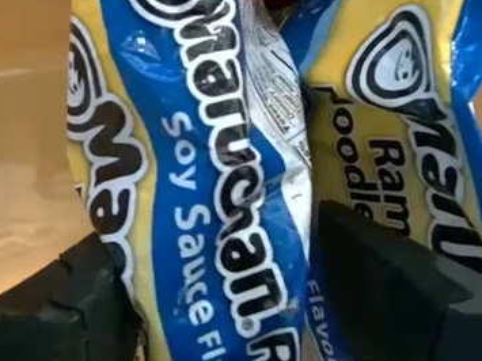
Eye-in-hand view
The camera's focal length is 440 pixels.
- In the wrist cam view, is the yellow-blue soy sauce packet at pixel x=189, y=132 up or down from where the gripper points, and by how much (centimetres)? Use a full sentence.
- The gripper's vertical error to the yellow-blue soy sauce packet at pixel x=189, y=132, expressed in its own frame, is 3.3 cm up.
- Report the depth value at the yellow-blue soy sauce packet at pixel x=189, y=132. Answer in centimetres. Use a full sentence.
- The camera's distance to the yellow-blue soy sauce packet at pixel x=189, y=132 comes out to 7.1 cm.
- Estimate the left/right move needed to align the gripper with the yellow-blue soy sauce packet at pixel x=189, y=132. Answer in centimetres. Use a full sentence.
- To line the gripper up with the yellow-blue soy sauce packet at pixel x=189, y=132, it needs to move 1.2 cm to the left.
